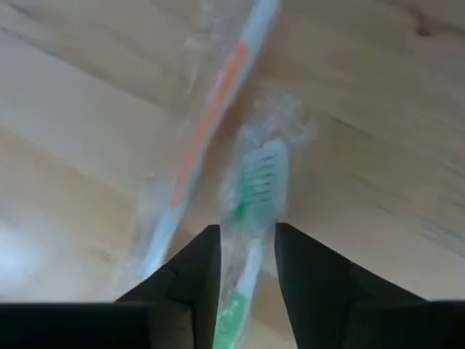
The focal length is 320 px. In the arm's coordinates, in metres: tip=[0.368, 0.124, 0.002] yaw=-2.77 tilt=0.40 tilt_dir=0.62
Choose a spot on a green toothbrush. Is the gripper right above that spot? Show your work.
Green toothbrush: pixel (251, 198)
Where the gripper would land: (254, 225)
Error right in the picture ≈ -0.002 m
Error up in the picture ≈ 0.011 m
Picture right, in the arm's axes = (cos(yaw), sin(yaw)) = (cos(-2.77), sin(-2.77)) = (-0.932, -0.363)
Picture up, in the arm's axes = (-sin(yaw), cos(yaw)) = (0.363, -0.932)
Move = error right × picture right + error up × picture up = -0.002 × (-0.932, -0.363) + 0.011 × (0.363, -0.932) = (0.006, -0.010) m
Target = tip + move = (0.368, 0.124) + (0.006, -0.010) = (0.374, 0.114) m
Length of the move = √(0.006² + (-0.010)²) = 0.012 m
Lined up (within 0.02 m)? 0.012 < 0.02, so yes
